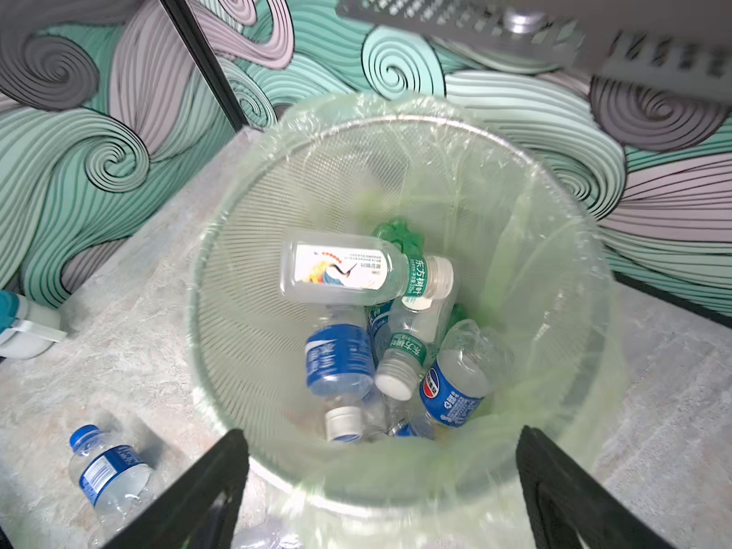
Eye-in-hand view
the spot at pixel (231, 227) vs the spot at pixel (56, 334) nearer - The spot at pixel (231, 227).
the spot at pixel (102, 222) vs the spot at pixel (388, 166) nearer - The spot at pixel (388, 166).
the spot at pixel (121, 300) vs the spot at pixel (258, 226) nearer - The spot at pixel (258, 226).
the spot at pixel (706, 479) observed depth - 34.5 cm.
